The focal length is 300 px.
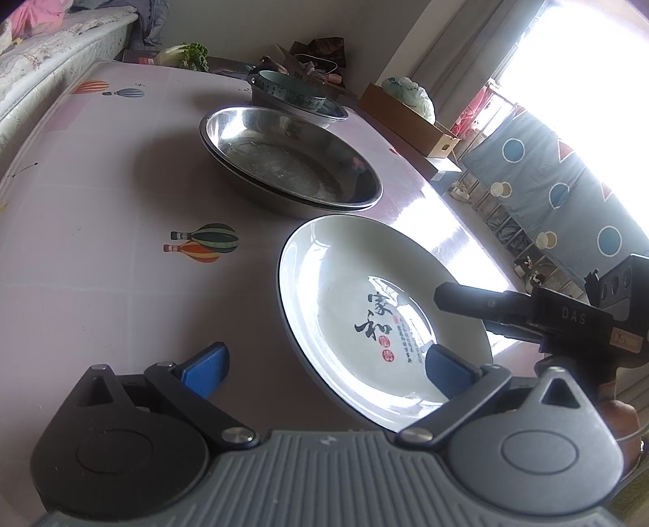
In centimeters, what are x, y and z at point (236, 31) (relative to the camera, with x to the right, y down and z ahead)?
(-56.5, -151.9, 135.3)

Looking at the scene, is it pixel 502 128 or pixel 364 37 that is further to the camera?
pixel 502 128

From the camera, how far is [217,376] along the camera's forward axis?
12.3cm

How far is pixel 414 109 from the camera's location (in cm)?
109.0

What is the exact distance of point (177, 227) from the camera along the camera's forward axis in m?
0.201

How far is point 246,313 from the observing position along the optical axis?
185mm

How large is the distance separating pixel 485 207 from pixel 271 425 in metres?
2.740

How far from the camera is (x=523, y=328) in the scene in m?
0.158

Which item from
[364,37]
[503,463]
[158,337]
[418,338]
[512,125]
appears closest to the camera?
[503,463]

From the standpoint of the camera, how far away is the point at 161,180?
0.222 metres

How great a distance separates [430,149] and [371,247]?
0.974m

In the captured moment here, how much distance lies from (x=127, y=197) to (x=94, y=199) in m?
0.029

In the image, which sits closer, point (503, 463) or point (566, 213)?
point (503, 463)

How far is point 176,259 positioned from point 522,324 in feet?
0.742

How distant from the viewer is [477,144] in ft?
7.776

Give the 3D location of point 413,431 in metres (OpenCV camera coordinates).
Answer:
(0.020, 0.036, 0.061)

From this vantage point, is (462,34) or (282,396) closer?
(282,396)

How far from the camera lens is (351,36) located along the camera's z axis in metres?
1.516

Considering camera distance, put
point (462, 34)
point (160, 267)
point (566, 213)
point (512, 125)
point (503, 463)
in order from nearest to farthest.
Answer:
point (503, 463) < point (160, 267) < point (462, 34) < point (566, 213) < point (512, 125)

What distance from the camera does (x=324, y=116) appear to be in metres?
0.378

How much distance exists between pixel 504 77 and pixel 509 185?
3.491 feet

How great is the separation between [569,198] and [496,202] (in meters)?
0.691

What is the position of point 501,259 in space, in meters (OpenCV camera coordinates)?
(1.314, -0.125, 2.013)
